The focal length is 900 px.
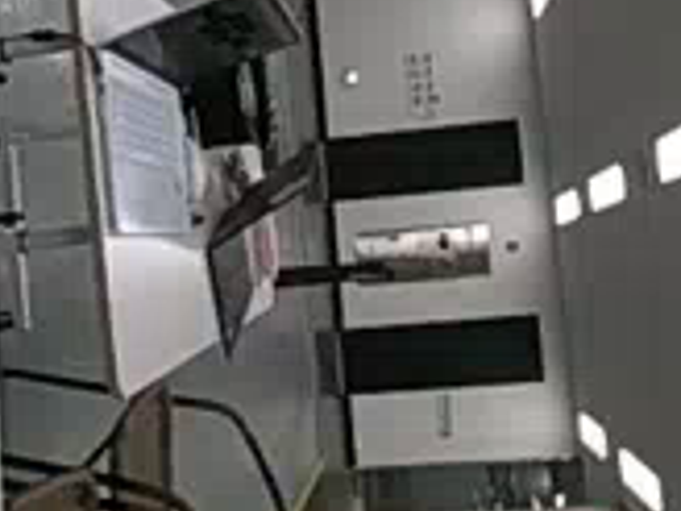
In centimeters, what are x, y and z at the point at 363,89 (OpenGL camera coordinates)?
(17.2, 134.3, -721.4)

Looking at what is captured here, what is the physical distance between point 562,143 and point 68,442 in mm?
5216

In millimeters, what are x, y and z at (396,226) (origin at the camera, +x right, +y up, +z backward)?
(435, 243, -7281)

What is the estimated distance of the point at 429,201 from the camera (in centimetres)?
724.8

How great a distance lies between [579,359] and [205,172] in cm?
608.4

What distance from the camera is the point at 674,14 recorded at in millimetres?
4917

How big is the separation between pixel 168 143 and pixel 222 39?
18.9cm

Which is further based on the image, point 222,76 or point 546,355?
point 546,355

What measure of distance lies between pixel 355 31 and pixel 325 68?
15.09 inches

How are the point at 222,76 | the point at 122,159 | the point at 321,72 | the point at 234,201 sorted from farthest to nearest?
the point at 321,72 > the point at 234,201 > the point at 222,76 > the point at 122,159

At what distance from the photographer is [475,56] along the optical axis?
7164mm

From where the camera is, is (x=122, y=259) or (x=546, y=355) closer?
(x=122, y=259)

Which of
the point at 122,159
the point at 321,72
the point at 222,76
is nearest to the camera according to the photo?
the point at 122,159

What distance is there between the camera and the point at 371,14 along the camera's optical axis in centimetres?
720.2

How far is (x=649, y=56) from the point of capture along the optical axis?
5.383 m

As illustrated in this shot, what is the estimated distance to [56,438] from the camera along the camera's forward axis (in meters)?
2.491

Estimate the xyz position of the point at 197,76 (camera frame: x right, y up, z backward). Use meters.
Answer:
(-0.231, 0.287, -1.420)

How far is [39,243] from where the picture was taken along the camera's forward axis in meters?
1.220

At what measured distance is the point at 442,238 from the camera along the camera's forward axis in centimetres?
727.7

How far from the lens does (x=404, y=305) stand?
7.328 m

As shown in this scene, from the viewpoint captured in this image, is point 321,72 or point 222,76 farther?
point 321,72

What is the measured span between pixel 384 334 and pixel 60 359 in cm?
491.2

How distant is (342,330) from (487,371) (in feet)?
3.928
